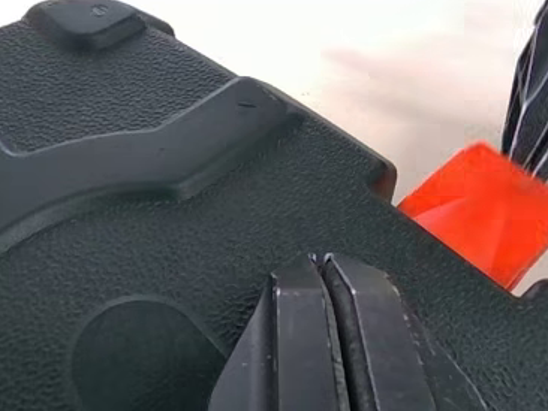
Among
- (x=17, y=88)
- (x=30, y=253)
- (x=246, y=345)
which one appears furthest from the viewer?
(x=17, y=88)

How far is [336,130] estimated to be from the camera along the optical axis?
12.7cm

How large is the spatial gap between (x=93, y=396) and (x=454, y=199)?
0.08 metres

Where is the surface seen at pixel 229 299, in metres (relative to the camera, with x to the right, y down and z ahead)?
(-0.007, 0.015, 0.095)

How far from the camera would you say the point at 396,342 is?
6.7 centimetres

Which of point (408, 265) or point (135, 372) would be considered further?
point (408, 265)

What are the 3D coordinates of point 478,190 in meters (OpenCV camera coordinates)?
(0.043, -0.003, 0.125)

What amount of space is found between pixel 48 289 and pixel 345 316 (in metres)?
0.05

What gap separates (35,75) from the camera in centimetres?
12.6

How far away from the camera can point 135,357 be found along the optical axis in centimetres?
8.6

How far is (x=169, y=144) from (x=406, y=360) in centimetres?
6.7

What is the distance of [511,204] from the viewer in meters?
0.12

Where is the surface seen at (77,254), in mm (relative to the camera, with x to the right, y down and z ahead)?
(-32, 8, 97)

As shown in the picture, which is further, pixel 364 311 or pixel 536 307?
pixel 536 307

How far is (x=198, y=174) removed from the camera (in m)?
0.11

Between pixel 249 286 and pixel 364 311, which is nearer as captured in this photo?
pixel 364 311

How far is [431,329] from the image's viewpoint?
0.319ft

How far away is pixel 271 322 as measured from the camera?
0.237 ft

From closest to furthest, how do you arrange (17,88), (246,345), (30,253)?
(246,345) < (30,253) < (17,88)

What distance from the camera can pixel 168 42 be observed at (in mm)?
138

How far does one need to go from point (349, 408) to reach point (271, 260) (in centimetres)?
4.4

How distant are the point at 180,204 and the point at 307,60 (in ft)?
0.44

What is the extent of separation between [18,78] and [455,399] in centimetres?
10.7
